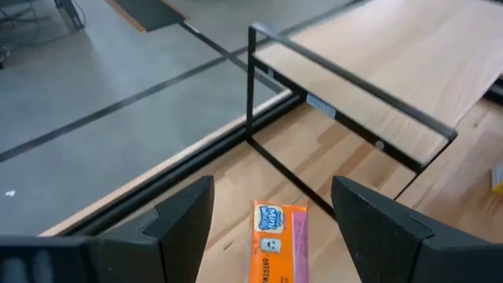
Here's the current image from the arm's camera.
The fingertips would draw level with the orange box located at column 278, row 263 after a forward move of 2.9 centimetres.
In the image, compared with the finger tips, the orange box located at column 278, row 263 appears lower.
